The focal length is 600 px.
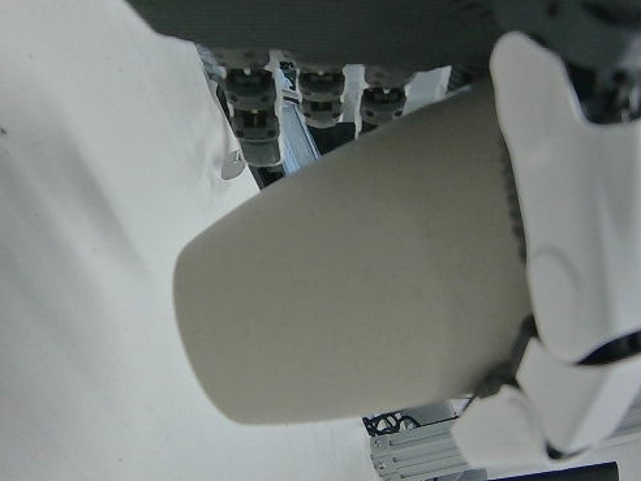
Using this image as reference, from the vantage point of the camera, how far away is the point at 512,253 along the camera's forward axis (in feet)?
0.340

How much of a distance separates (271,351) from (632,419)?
0.712 meters

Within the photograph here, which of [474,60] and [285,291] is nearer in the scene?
[474,60]

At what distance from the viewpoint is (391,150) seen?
0.378 ft

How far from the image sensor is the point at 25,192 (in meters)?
0.248

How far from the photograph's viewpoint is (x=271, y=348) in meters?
0.126

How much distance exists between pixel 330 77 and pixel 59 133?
16.6 centimetres

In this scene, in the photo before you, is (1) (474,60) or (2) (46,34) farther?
(2) (46,34)

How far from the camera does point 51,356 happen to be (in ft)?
0.777

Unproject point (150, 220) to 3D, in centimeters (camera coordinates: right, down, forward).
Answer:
(-9.9, -1.2, 35.2)

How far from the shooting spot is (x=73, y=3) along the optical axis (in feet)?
1.088

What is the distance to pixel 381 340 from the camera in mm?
115

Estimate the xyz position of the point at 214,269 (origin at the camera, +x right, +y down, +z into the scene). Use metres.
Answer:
(-0.023, 0.006, 0.131)

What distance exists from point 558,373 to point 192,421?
0.279 meters

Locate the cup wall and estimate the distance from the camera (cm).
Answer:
[358, 284], 11.4 cm

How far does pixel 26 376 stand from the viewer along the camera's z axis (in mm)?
222

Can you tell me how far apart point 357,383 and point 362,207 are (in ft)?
0.117

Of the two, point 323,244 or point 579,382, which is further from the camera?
point 323,244
